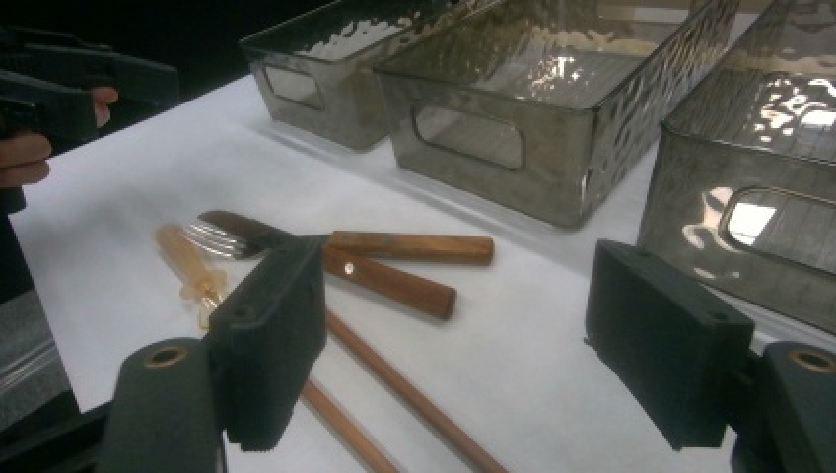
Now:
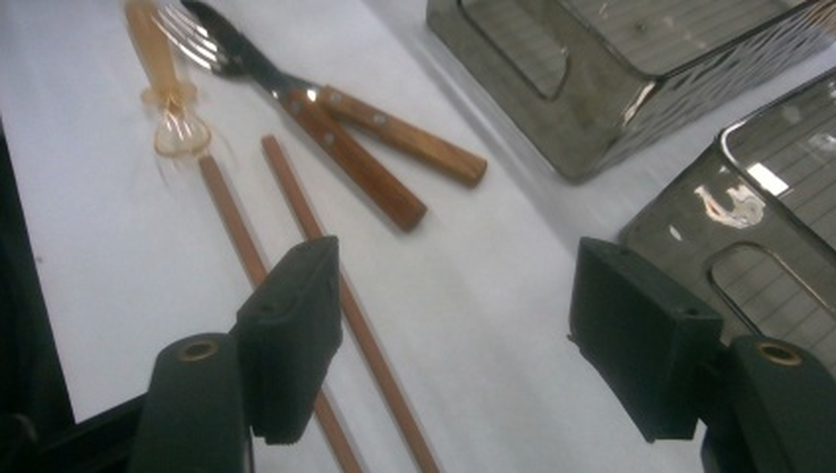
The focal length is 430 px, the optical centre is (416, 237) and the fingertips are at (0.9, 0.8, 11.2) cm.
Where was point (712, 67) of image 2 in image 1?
[632, 95]
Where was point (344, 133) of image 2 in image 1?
[361, 259]
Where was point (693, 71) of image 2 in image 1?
[618, 99]
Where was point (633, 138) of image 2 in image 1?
[603, 171]
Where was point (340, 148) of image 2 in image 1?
[361, 271]
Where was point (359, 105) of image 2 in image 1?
[367, 235]
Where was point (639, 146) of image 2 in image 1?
[613, 181]
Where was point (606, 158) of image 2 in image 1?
[589, 195]
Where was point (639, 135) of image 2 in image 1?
[606, 167]
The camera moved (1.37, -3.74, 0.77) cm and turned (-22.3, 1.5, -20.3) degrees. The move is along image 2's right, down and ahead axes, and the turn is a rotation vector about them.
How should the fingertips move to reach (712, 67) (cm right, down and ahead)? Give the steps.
Match in image 1: (632, 95)
Lens distortion: small
Corrected for the turn = (632, 95) rotated by (22.3, -1.5, 20.3) degrees = (733, -13)
Parallax in y = -13 - 67 = -80 px
Pixels from centre = -13 - 237 = -250 px
Depth = (focal length * move down - pixels from centre * move ahead) / parallax = (430 * (-3.74) - (-250) * 0.77) / (-80) = (-1608.2 - (-192.5)) / (-80) = -1415.7 / (-80) = 17.7 cm
Right of the camera: about 12.3 cm
Down from the camera: about -7.1 cm
From the fingertips = (right, down, depth) - fingertips = (12.3, -7.1, 17.7) - (0.9, 0.8, 11.2) = (11.4, -7.9, 6.5) cm
Between the fingers? no
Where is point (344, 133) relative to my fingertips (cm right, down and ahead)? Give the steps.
Match in image 1: (361, 259)
Lens distortion: small
Corrected for the turn = (361, 259) rotated by (22.3, -1.5, 20.3) degrees = (372, 64)
Parallax in y = 64 - 133 = -69 px
Pixels from centre = 64 - 237 = -173 px
Depth = (focal length * move down - pixels from centre * move ahead) / parallax = (430 * (-3.74) - (-173) * 0.77) / (-69) = (-1608.2 - (-133.21)) / (-69) = -1474.99 / (-69) = 21.4 cm
Right of the camera = (x - centre x) * depth / focal length = (344 - 416) * 21.4 / 430 = -3.6 cm
Down from the camera = (y - centre y) * depth / focal length = (133 - 237) * 21.4 / 430 = -5.2 cm
From the fingertips = (right, down, depth) - fingertips = (-3.6, -5.2, 21.4) - (0.9, 0.8, 11.2) = (-4.5, -6.0, 10.2) cm
Between the fingers? no
